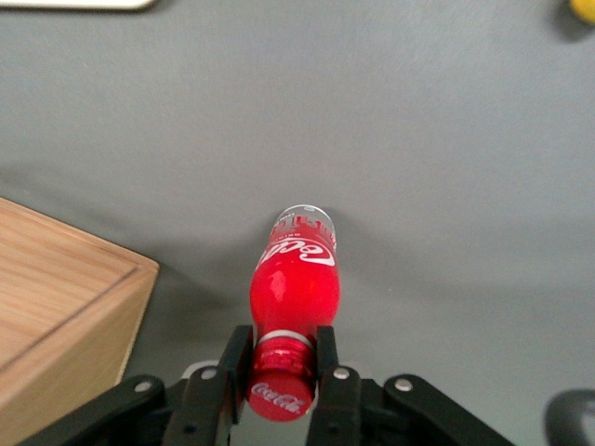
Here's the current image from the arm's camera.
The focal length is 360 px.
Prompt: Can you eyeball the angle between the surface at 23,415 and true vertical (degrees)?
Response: 2°

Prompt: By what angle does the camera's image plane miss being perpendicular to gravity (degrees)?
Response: 16°

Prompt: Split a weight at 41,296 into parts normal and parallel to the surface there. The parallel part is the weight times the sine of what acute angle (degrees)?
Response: 89°

